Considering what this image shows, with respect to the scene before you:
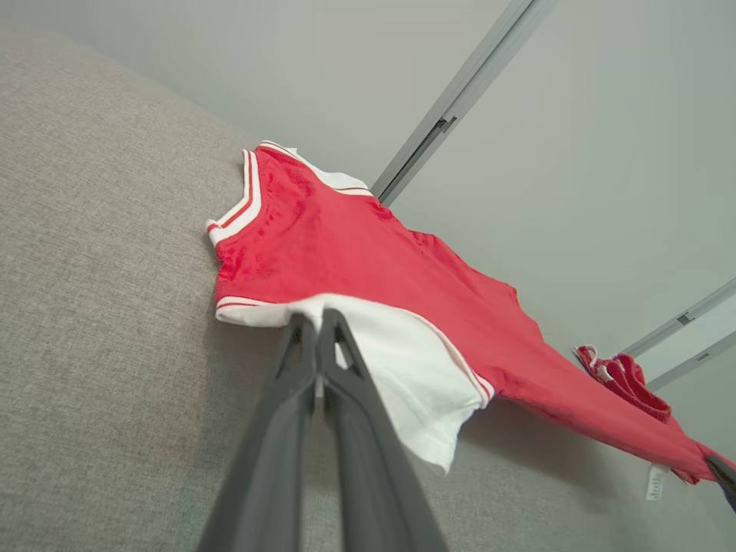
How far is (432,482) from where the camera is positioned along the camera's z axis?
234 millimetres

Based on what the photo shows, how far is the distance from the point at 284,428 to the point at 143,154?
272mm

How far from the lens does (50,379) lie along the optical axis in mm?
136

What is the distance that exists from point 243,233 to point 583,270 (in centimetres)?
103.7

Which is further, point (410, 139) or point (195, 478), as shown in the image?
point (410, 139)

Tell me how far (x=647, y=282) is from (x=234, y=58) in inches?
46.39

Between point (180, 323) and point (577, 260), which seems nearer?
point (180, 323)

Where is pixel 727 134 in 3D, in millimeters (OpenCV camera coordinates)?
(772, -304, 859)

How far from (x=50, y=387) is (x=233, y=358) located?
0.264 feet

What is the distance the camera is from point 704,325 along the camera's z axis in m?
1.11

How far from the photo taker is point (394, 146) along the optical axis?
77.7 centimetres

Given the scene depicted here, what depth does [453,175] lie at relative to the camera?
0.84m

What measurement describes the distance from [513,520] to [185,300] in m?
0.25

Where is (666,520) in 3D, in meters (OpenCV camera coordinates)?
(0.299, 0.246, 0.404)

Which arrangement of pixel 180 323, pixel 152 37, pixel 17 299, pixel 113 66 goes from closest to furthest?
pixel 17 299, pixel 180 323, pixel 113 66, pixel 152 37

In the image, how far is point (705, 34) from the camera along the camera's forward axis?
0.72m

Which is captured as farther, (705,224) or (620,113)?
(705,224)

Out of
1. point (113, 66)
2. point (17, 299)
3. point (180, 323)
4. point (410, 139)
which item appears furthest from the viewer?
point (410, 139)

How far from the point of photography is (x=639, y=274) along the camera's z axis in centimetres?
109.7

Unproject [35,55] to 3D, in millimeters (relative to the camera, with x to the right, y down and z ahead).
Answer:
(-276, -185, 274)

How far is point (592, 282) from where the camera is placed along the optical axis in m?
1.10

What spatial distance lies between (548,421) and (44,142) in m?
0.45

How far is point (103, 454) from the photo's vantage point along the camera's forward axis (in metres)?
0.13
